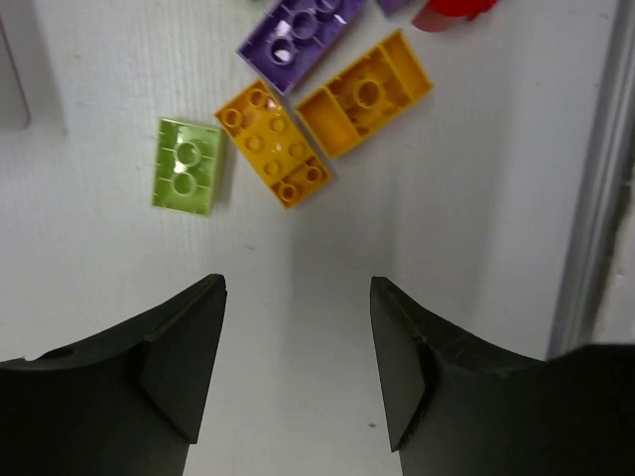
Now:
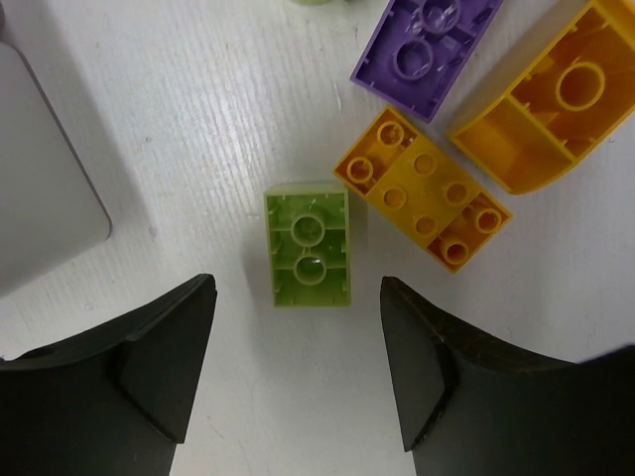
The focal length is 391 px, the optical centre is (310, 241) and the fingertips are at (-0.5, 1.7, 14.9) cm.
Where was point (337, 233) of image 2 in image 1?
[208, 161]
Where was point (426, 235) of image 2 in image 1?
[270, 176]
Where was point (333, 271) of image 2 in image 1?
[201, 188]
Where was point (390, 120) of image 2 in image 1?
[258, 88]
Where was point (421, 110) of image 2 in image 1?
[280, 86]
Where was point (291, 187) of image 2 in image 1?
[182, 120]
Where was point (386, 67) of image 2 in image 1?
[263, 52]
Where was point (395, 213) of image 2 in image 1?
[252, 155]
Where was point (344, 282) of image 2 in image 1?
[207, 198]
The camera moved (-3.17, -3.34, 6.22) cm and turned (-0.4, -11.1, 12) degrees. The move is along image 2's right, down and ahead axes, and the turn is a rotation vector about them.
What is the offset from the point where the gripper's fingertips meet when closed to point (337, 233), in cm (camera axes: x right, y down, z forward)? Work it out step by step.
Match in image 1: (208, 161)
Lens distortion: small
Corrected for the turn = (208, 161) rotated by (0.4, 11.1, -12) degrees = (271, 175)
Shift in x = 271 - 337 = -66 px
Pixels from centre = 271 - 310 = -39 px
Depth = (focal length * move right - pixels from centre * move ahead) / shift = (391 * (-3.17) - (-39) * 6.22) / (-66) = (-1239.47 - (-242.58)) / (-66) = -996.89 / (-66) = 15.1 cm
Right of the camera = (x - centre x) * depth / focal length = (337 - 310) * 15.1 / 391 = 1.0 cm
Down from the camera = (y - centre y) * depth / focal length = (233 - 241) * 15.1 / 391 = -0.3 cm
Offset = (right, down, depth) - fingertips = (1.0, -0.3, 15.1) - (-0.5, 1.7, 14.9) = (1.5, -2.0, 0.2) cm
Between the fingers? no
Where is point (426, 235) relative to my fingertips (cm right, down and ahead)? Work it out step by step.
Match in image 1: (270, 176)
Lens distortion: small
Corrected for the turn = (270, 176) rotated by (0.4, 11.1, -12) degrees = (333, 175)
Shift in x = 333 - 426 = -93 px
Pixels from centre = 333 - 310 = 23 px
Depth = (focal length * move right - pixels from centre * move ahead) / shift = (391 * (-3.17) - 23 * 6.22) / (-93) = (-1239.47 - 143.06) / (-93) = -1382.53 / (-93) = 14.9 cm
Right of the camera = (x - centre x) * depth / focal length = (426 - 310) * 14.9 / 391 = 4.4 cm
Down from the camera = (y - centre y) * depth / focal length = (235 - 241) * 14.9 / 391 = -0.2 cm
Offset = (right, down, depth) - fingertips = (4.4, -0.2, 14.9) - (-0.5, 1.7, 14.9) = (4.9, -1.9, 0.0) cm
Between the fingers? maybe
